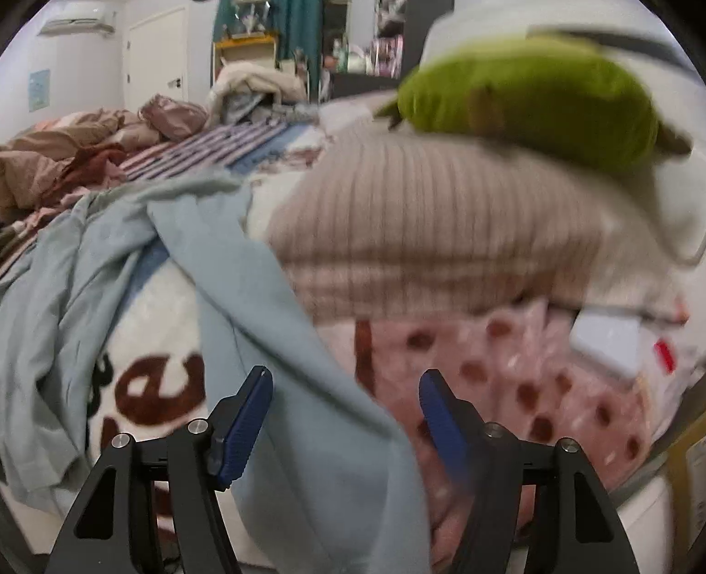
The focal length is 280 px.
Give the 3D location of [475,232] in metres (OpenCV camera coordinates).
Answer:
(0.080, -0.036, 0.169)

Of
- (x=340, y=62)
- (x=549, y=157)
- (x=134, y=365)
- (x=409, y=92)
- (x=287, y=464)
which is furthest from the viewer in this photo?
(x=340, y=62)

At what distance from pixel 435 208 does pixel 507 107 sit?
138 mm

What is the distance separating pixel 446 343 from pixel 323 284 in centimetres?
8.7

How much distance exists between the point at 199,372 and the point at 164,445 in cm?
8.6

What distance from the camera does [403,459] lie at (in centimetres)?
9.8

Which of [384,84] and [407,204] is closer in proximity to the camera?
[407,204]

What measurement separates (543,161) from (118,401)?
1.212 feet

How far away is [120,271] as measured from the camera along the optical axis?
0.204 meters

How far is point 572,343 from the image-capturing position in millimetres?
159

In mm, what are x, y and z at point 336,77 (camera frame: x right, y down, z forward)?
(-75, -1077, 1151)

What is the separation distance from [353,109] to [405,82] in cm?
53.4

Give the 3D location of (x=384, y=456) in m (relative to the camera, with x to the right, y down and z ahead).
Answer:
(0.014, 0.072, 0.105)

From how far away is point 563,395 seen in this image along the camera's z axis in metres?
0.127

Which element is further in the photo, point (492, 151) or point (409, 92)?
point (409, 92)

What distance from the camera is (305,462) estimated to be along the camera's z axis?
0.102 metres

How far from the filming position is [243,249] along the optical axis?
173 millimetres

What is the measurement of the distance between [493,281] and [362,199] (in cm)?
10.6

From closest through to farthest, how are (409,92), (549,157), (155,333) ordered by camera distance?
(155,333)
(549,157)
(409,92)

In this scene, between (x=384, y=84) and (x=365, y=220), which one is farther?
(x=384, y=84)

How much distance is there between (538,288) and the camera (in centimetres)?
18.1

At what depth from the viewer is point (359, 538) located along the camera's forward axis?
3.09 inches

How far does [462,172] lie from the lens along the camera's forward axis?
18.2 centimetres
